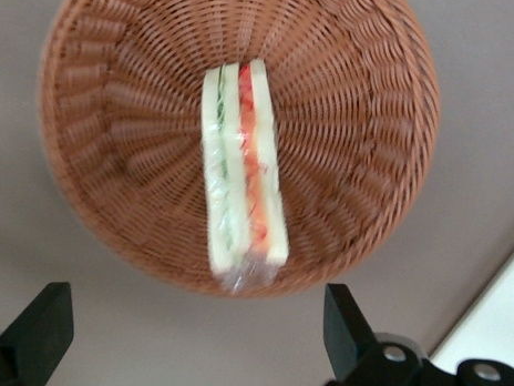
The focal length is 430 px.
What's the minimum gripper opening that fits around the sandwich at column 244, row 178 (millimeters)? 50 mm
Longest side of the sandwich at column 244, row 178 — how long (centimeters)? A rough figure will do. 16 cm
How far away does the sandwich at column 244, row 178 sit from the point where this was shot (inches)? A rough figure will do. 11 in
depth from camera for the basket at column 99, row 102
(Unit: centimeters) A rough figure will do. 35 cm
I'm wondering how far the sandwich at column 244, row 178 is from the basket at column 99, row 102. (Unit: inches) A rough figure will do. 6 in
